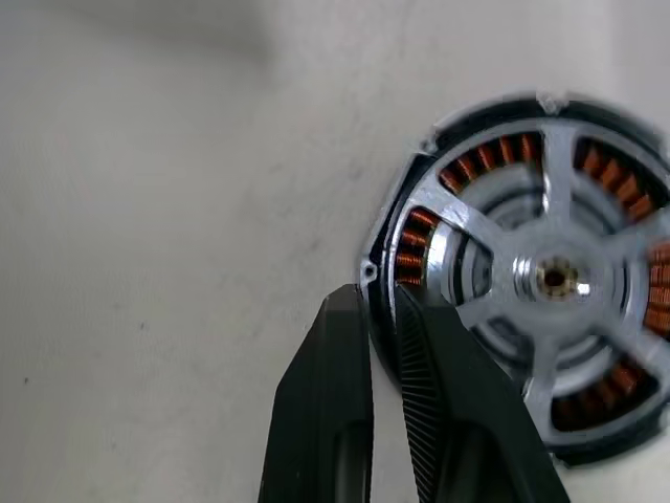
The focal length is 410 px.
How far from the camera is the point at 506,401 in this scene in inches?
2.41

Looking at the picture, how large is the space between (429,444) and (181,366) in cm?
8.1

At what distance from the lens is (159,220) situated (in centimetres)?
11.8

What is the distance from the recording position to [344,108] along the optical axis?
0.13 metres

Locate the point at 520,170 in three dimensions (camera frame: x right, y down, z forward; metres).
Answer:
(0.051, -0.023, 0.113)

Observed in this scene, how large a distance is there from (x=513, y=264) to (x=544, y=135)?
3.6 cm

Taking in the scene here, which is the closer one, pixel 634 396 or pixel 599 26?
pixel 634 396

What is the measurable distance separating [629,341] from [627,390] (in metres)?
0.01

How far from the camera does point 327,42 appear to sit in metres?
0.13

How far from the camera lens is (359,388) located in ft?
0.21

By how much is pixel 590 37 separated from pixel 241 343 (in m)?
0.16

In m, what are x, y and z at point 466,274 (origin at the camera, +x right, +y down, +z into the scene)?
(0.036, 0.005, 0.112)

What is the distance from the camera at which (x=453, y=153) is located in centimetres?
11.2

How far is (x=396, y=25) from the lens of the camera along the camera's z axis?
0.449 feet

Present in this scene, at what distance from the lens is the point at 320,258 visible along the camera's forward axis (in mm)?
128
